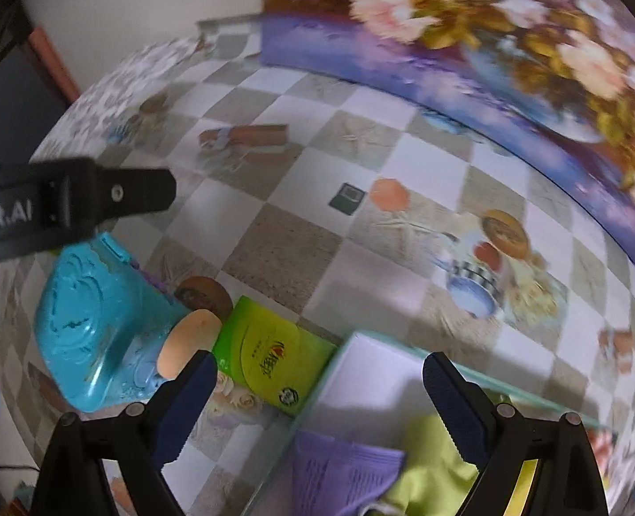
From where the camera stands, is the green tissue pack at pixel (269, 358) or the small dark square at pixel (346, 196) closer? the green tissue pack
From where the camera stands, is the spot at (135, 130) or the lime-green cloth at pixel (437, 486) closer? the lime-green cloth at pixel (437, 486)
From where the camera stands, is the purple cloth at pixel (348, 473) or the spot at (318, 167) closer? the purple cloth at pixel (348, 473)
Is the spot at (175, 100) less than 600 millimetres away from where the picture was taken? yes
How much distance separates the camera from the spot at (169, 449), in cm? approx. 5.7 centimetres
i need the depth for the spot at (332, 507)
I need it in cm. approx. 9.9 centimetres
